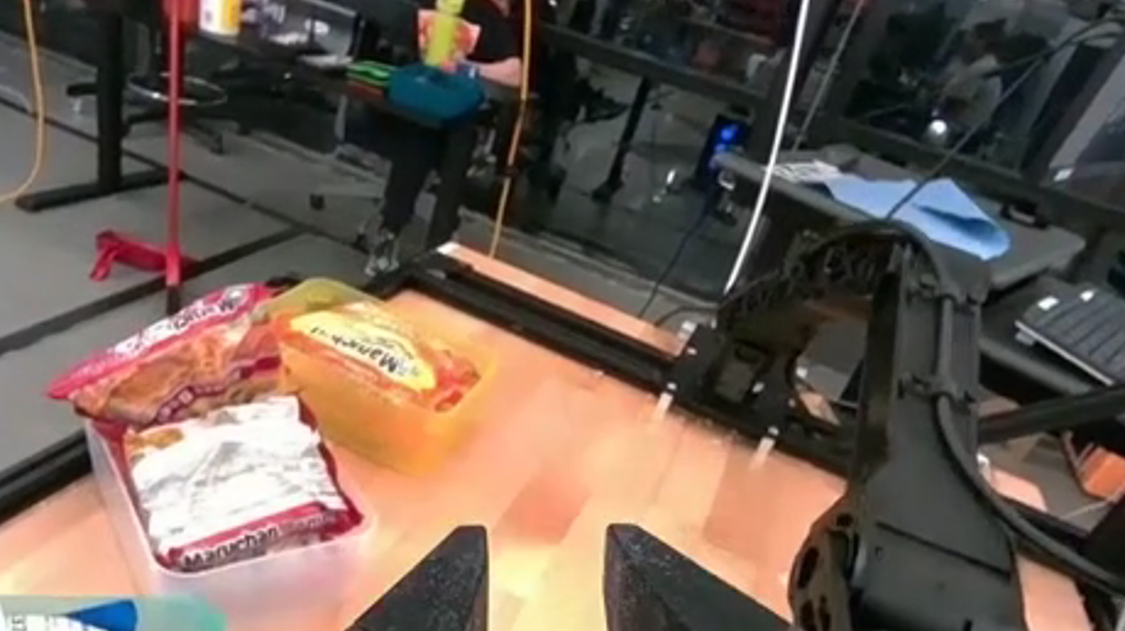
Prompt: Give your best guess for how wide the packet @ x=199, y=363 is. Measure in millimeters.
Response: 59 mm

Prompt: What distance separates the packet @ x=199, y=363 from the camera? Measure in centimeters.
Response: 45.5 cm

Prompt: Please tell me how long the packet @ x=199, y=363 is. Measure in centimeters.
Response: 11.6 cm

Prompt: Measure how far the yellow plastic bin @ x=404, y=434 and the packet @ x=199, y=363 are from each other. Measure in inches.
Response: 6.8 in

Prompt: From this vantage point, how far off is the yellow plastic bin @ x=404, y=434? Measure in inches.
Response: 23.0 in

